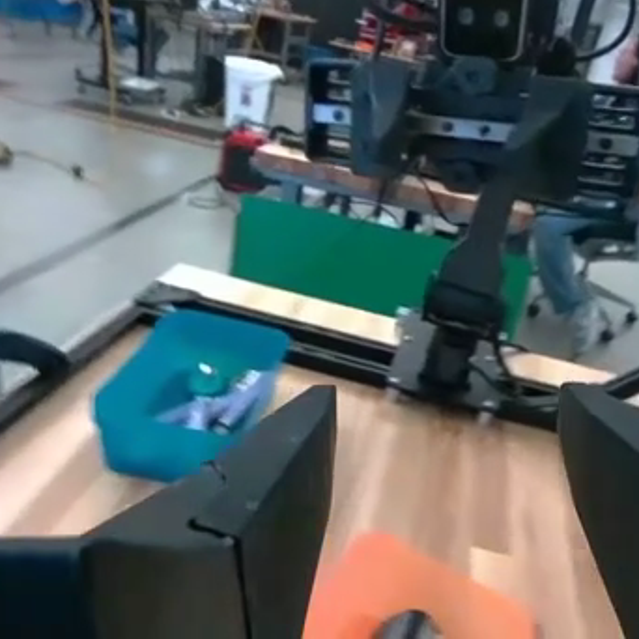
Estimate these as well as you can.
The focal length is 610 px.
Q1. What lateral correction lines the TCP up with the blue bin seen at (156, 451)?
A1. 20.5 cm left

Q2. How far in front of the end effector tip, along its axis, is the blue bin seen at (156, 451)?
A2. Approximately 31.6 cm

